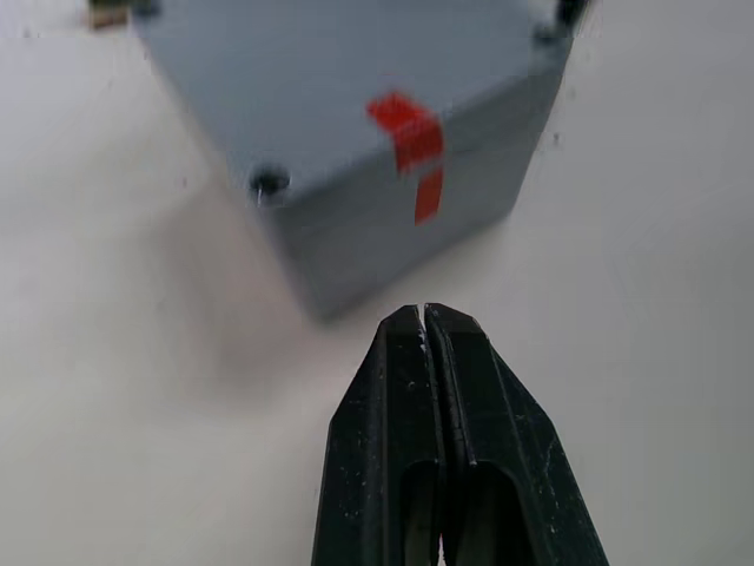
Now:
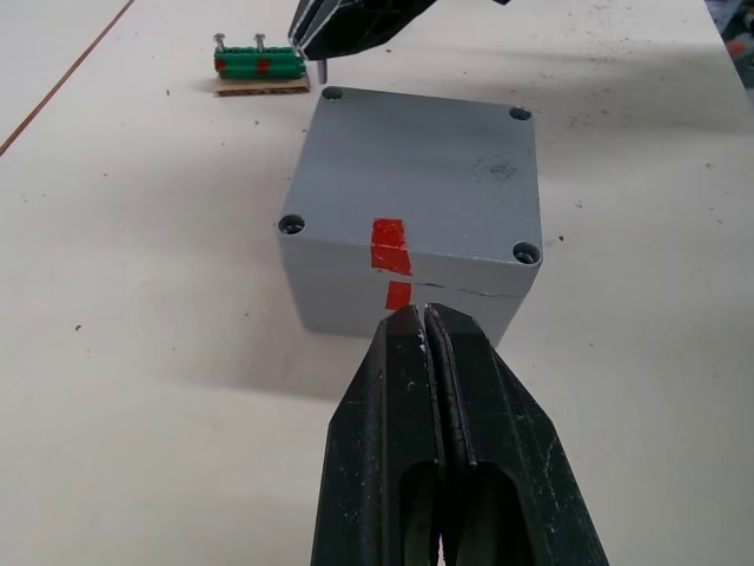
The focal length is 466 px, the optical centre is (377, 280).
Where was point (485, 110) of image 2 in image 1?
out of view
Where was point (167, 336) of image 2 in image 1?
[59, 366]
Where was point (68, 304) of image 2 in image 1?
out of view
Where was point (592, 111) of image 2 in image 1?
out of view
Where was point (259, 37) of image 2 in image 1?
out of view
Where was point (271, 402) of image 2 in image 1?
[208, 433]
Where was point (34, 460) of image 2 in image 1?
out of view
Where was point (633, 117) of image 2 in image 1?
out of view
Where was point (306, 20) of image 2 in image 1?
out of view
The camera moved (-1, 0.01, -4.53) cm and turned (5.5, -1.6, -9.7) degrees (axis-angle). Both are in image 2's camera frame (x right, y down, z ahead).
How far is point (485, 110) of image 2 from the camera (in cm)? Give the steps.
Same point in image 1: out of view, so can't triangulate
Depth ≈ 16.1 cm
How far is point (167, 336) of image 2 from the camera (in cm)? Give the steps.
Same point in image 1: (59, 366)
Lens distortion: small
Without the rotation = (59, 366) rotated by (-5.5, 1.6, 9.7) degrees = (59, 357)
Disparity in x = 59 − 167 = -108 px
Pixels from centre = 59 − 377 = -318 px
Depth = (focal length × move right − pixels from centre × move ahead) / disparity = (466 × (-1) − (-318) × (-4.53)) / (-108) = (-466 − 1440.54) / (-108) = -1906.54 / (-108) = 17.7 cm
